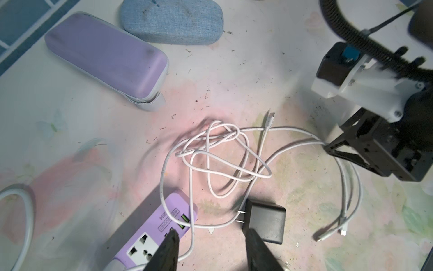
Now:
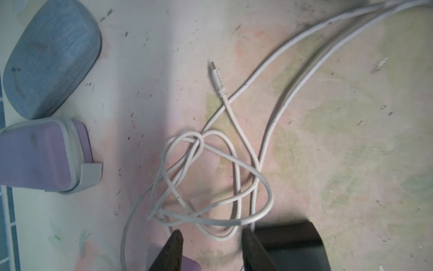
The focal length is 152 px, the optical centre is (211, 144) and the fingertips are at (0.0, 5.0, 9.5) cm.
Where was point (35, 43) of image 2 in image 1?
[186, 8]
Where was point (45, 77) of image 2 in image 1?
[174, 26]
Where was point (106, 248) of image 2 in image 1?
[114, 163]
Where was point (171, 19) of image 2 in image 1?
[261, 67]
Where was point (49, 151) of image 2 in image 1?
[154, 69]
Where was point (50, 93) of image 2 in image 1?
[167, 35]
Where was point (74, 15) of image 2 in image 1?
[220, 20]
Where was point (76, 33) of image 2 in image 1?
[214, 28]
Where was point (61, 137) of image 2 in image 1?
[164, 67]
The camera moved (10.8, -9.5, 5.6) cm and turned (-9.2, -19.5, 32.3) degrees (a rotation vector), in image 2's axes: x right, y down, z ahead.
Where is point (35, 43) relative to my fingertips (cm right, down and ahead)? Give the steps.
Same point in image 1: (186, 8)
Lens distortion: small
With the camera's turn undone = (186, 8) rotated by (9.2, 19.5, -32.3) degrees = (155, -2)
Shift in x = 155 - 35 = 120 px
Pixels from centre = 155 - 211 = -56 px
Depth = (focal length * move right - pixels from centre * move ahead) / shift = (152 * 10.8 - (-56) * 5.6) / 120 = (1641.6 - (-313.6)) / 120 = 1955.2 / 120 = 16.3 cm
Right of the camera ≈ -18.8 cm
Down from the camera ≈ -10.4 cm
From the fingertips = (right, down, depth) - fingertips = (-18.8, -10.4, 16.3) - (0.0, 5.0, 9.5) = (-18.8, -15.4, 6.8) cm
Would the fingertips close on that exact spot? no
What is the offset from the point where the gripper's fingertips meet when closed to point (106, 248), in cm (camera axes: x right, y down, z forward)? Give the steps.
Same point in image 1: (114, 163)
Lens distortion: small
With the camera's turn undone = (114, 163) rotated by (9.2, 19.5, -32.3) degrees = (189, 167)
Shift in x = 189 - 106 = 83 px
Pixels from centre = 189 - 211 = -22 px
Depth = (focal length * move right - pixels from centre * move ahead) / shift = (152 * 10.8 - (-22) * 5.6) / 83 = (1641.6 - (-123.2)) / 83 = 1764.8 / 83 = 21.3 cm
Right of the camera ≈ -14.9 cm
Down from the camera ≈ 13.6 cm
From the fingertips = (right, down, depth) - fingertips = (-14.9, 13.6, 21.3) - (0.0, 5.0, 9.5) = (-14.9, 8.6, 11.8) cm
Would the fingertips close on that exact spot? no
